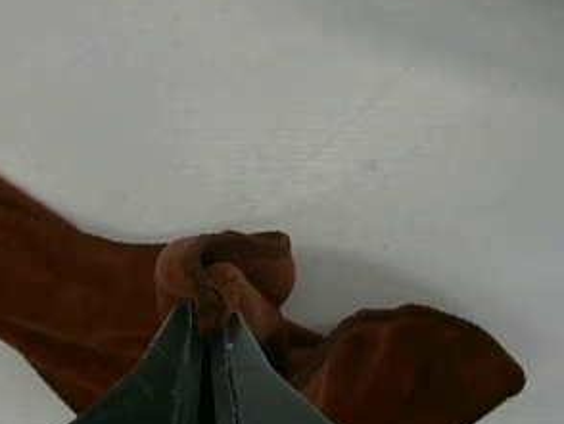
Distance of the spot at pixel [499, 131] from camera < 530 millimetres? Answer in JSON.
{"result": true}
What's the distance from my viewpoint to the spot at pixel [114, 142], in mm? Answer in JSON.
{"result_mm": 362}
i need the depth for the spot at pixel [551, 390]
(in mm) Answer in JSON.
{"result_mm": 355}
I need to know: is the spot at pixel [367, 114] over 600 millimetres from the camera? Answer in JSON.
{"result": false}
How far does the spot at pixel [284, 75] sit from the spot at pixel [338, 384], in mm? Answer in JSON.
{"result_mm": 146}
i need the depth for the spot at pixel [284, 75]
(in mm) Answer in JSON.
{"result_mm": 364}
From the camera, how far is the spot at pixel [505, 156], in mm? Answer in JSON.
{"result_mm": 361}
